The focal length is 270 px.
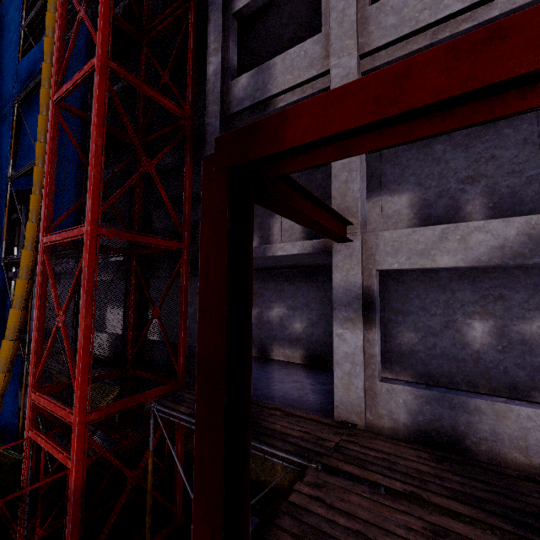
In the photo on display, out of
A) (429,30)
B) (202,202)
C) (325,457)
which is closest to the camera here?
(202,202)

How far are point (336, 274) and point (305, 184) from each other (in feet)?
20.8

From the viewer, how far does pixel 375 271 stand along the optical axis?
5.49 metres

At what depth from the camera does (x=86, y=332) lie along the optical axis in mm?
5707

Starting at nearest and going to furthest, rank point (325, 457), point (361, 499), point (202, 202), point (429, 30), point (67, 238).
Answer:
point (202, 202) < point (361, 499) < point (325, 457) < point (429, 30) < point (67, 238)

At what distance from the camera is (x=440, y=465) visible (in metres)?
3.96

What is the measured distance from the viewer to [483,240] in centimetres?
457

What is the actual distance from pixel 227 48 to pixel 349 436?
10.7m

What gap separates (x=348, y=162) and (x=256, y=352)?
339 inches

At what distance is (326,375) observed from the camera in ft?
29.7

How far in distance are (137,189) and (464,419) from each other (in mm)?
10849

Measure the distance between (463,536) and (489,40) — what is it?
14.1 feet

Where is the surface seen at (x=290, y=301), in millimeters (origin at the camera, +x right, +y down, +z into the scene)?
(839, 1284, 10961)

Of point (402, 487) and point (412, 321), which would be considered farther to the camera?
point (412, 321)

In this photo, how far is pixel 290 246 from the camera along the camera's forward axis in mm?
6738

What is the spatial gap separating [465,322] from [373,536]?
6937 millimetres

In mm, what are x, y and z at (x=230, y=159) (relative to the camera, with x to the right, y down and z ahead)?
(-339, -958, 2330)

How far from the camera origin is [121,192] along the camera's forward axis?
651 cm

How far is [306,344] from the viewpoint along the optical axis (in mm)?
10453

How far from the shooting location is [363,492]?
11.2 feet

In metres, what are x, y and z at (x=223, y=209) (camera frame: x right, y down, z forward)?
(-0.40, -0.52, 2.33)

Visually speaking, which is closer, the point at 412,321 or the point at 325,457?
the point at 325,457

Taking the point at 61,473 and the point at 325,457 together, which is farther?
the point at 61,473
